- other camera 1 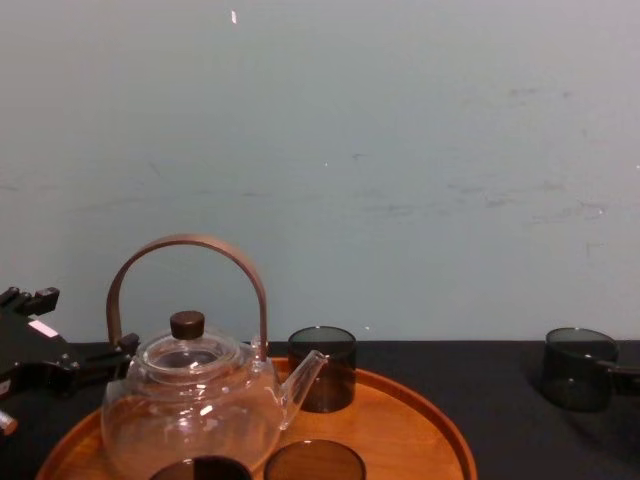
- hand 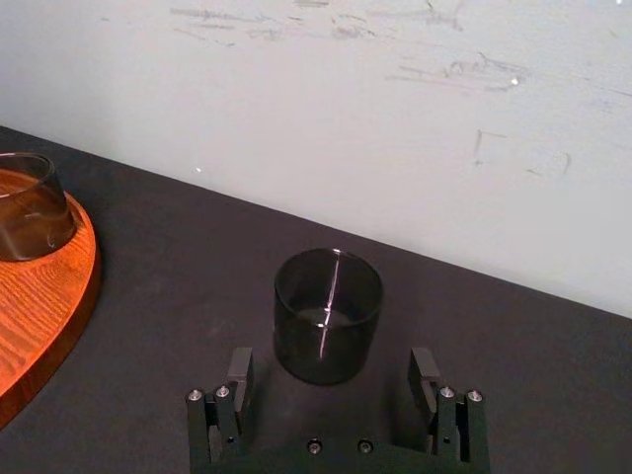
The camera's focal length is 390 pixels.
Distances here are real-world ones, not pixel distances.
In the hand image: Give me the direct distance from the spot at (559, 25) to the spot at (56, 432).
Approximately 38.8 centimeters
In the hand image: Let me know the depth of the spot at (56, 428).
Approximately 21.3 centimeters
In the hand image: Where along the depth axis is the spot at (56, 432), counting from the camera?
Approximately 21.1 centimeters
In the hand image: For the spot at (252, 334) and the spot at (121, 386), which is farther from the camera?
The spot at (252, 334)
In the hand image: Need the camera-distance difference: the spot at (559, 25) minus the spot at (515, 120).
Approximately -4.0 centimeters
